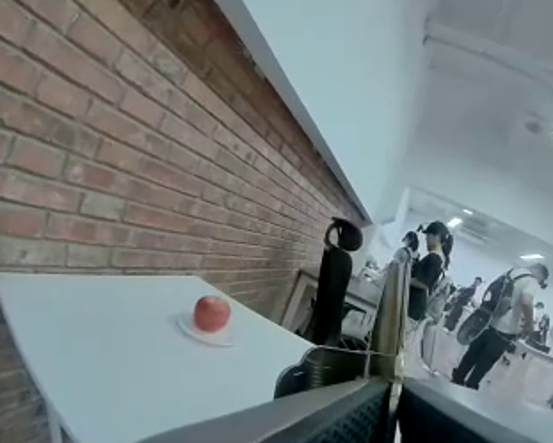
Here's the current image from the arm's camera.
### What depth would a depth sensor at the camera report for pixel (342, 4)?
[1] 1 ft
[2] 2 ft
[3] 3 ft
3

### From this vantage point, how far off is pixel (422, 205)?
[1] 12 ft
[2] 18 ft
1

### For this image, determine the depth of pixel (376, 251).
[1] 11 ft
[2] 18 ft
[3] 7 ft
1

